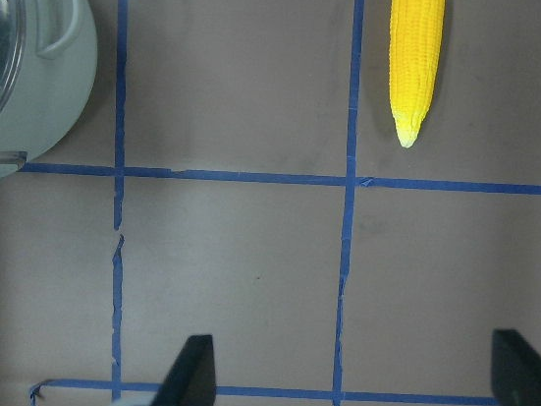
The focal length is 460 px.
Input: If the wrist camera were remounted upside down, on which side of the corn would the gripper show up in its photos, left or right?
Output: right
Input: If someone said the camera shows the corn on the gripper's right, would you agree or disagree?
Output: agree
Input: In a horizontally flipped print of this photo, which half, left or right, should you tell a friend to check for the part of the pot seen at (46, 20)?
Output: right
